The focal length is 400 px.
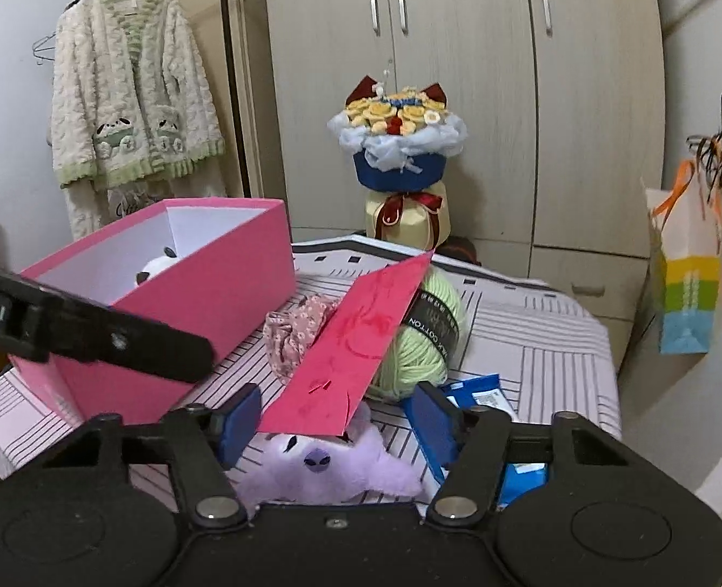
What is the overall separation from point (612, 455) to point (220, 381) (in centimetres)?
32.4

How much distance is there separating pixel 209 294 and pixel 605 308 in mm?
1055

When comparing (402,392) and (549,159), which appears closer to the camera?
(402,392)

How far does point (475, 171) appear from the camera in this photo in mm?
959

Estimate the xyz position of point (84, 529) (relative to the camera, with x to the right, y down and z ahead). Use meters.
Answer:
(-0.040, 0.035, 0.041)

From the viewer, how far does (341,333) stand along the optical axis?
30.1cm

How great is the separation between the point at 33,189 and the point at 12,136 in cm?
24.8

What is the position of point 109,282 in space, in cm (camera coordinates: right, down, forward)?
(-30.8, -1.4, 42.8)

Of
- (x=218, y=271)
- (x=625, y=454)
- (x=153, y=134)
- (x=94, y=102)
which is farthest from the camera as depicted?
(x=153, y=134)

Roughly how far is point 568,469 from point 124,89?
125.5 cm

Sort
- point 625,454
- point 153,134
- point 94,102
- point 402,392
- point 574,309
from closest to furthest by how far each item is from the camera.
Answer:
point 625,454 → point 402,392 → point 574,309 → point 94,102 → point 153,134

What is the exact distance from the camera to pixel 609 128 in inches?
30.83

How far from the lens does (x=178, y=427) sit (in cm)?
8.4

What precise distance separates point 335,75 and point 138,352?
1031 mm

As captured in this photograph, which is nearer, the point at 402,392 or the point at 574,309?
the point at 402,392

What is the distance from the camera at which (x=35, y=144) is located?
113.2 cm

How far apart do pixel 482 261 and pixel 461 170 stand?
253 mm

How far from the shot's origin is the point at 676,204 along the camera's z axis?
0.505m

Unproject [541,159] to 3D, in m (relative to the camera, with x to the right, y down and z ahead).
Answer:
(0.447, -0.330, 0.884)

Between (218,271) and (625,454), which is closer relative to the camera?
(625,454)

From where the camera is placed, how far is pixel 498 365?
1.121 feet

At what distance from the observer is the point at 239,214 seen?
1.468ft

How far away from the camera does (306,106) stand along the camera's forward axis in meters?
1.024
